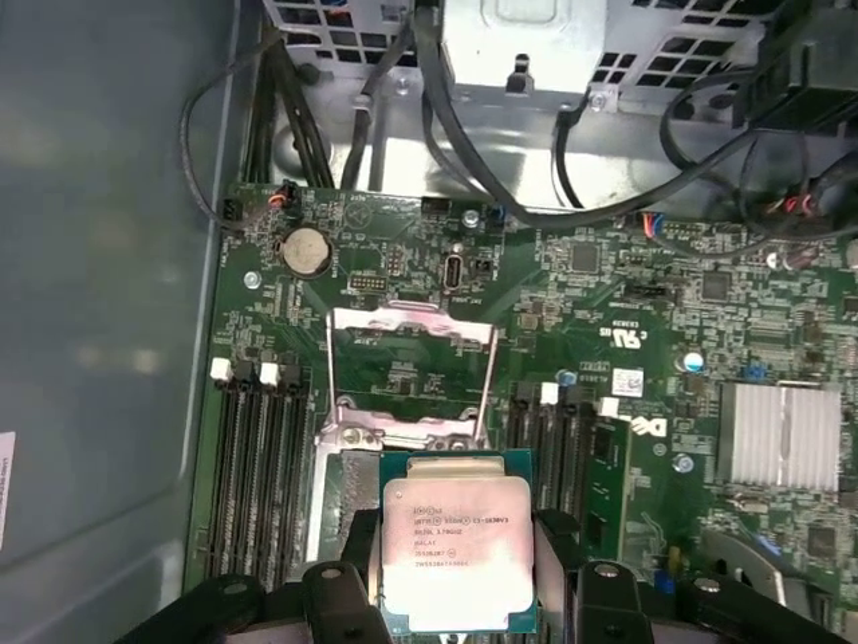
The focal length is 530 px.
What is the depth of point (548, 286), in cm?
23.5
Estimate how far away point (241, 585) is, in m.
0.108
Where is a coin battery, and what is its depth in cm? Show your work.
Position in the image: (306, 247)
Endpoints: (289, 234), (322, 267)
Apparent size = √((322 − 289)² + (267 − 234)²) = 47 px
True size ≈ 2.1 cm
Depth = focal length × true size / apparent size = 530 × 2.1 / 47 = 23.7 cm
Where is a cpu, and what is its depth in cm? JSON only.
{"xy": [456, 538], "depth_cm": 15.3}
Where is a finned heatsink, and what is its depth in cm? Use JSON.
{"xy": [771, 430], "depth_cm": 21.8}
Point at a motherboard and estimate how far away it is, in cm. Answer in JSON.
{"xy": [630, 269], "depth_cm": 23.4}
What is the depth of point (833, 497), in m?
0.226
